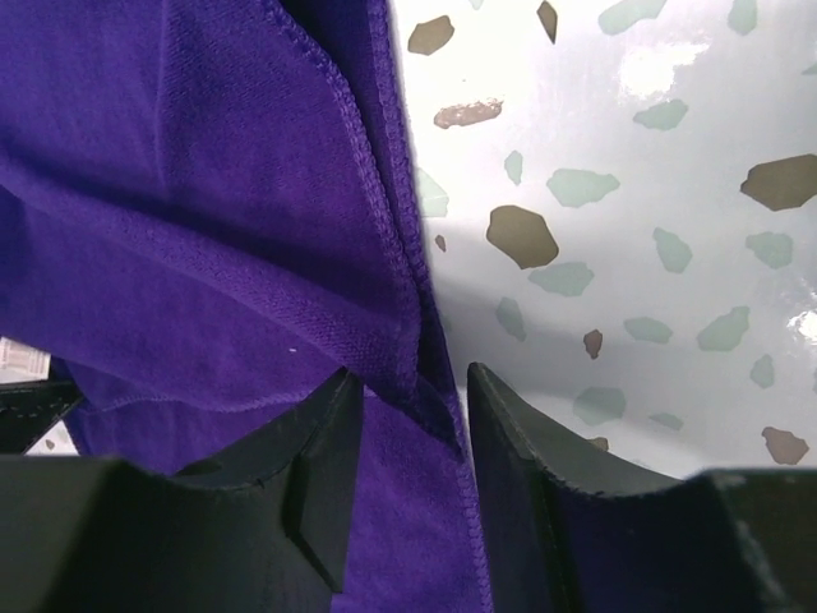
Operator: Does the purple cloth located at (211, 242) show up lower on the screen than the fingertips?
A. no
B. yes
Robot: A.
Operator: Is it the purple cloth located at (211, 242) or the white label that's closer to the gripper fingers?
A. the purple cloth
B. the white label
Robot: A.
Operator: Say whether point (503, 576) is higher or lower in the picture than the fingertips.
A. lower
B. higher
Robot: A.
